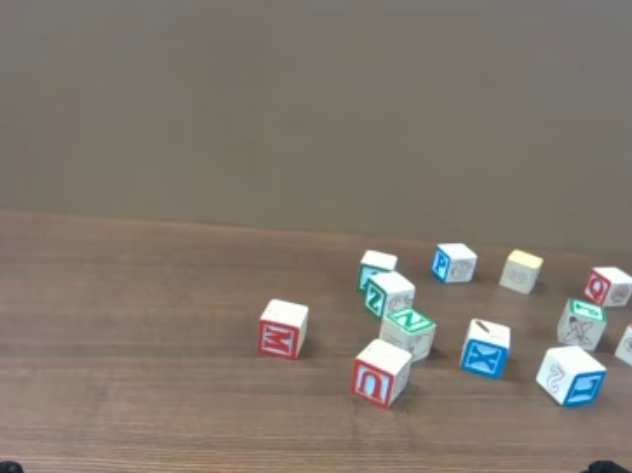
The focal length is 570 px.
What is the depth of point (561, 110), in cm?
58.3
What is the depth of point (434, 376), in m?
0.421
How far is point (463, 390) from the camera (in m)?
0.410
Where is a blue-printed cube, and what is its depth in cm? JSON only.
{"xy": [484, 359], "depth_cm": 42.2}
